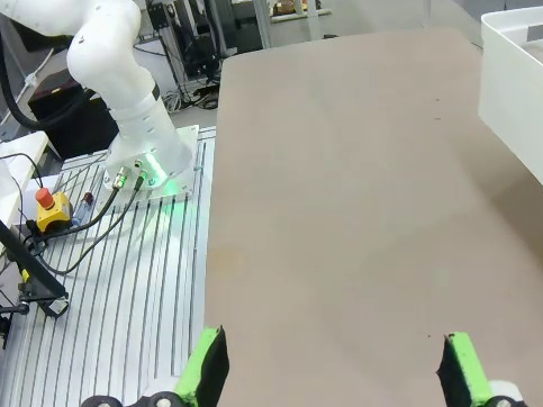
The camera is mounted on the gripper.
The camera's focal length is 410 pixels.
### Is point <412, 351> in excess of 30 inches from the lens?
no

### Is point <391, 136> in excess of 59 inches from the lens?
no

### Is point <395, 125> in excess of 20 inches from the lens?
yes

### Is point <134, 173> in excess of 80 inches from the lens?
no

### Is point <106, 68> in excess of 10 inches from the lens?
yes

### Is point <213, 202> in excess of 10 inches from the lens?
yes

